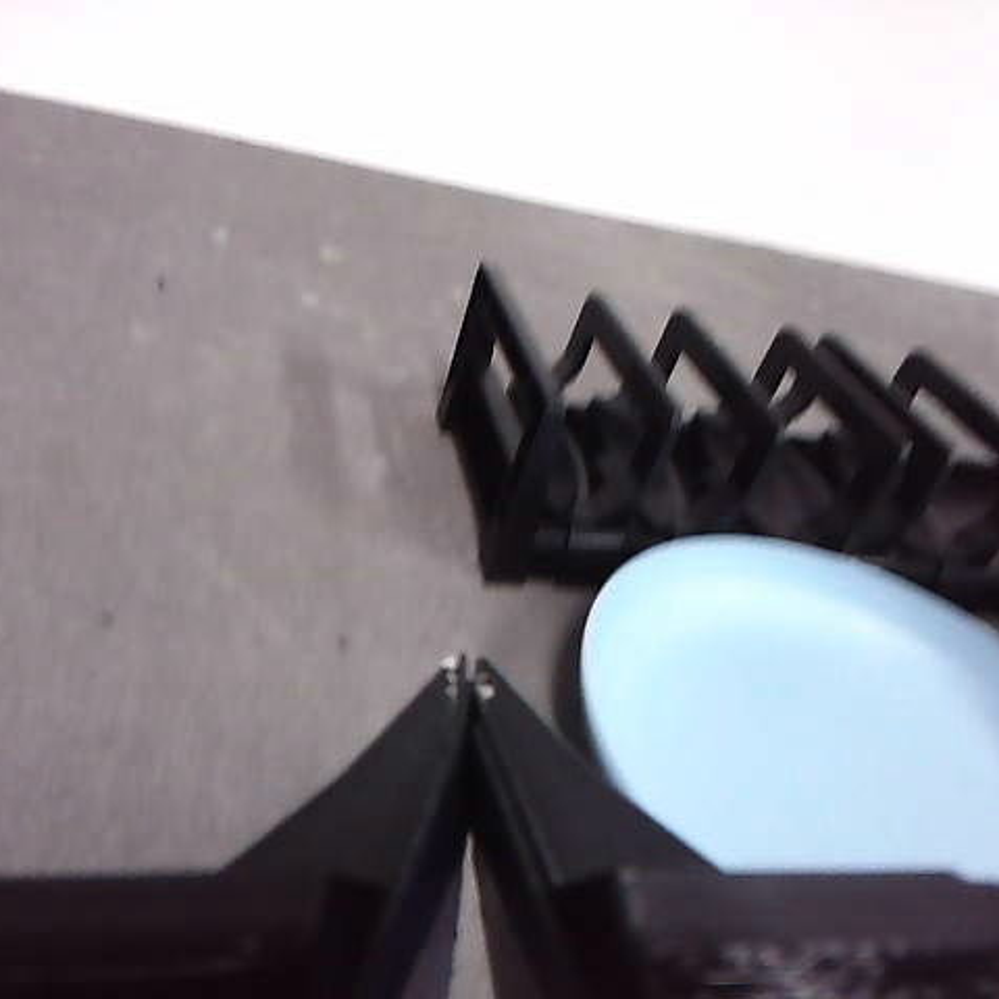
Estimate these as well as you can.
offset from gripper axis to the blue plate seen at column 827, row 719 = Right 134 mm / down 128 mm.
the rack seen at column 723, row 438 left-right relation to gripper = Right.
fingertips to the blue plate seen at column 827, row 719 along approach axis = 187 mm.
